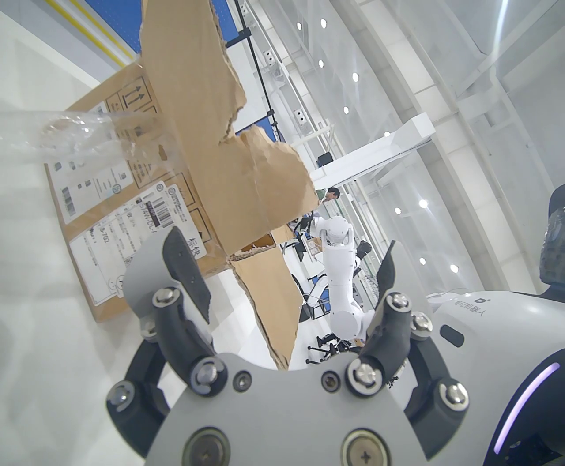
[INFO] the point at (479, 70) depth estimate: 3.29 m
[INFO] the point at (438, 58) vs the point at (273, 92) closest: the point at (438, 58)
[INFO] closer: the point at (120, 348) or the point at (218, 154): the point at (218, 154)
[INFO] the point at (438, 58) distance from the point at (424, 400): 5.90 m
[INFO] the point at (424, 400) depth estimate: 0.06 m
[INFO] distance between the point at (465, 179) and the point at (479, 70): 1.94 m
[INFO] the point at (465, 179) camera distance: 4.09 m
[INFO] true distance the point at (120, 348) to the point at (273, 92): 7.73 m
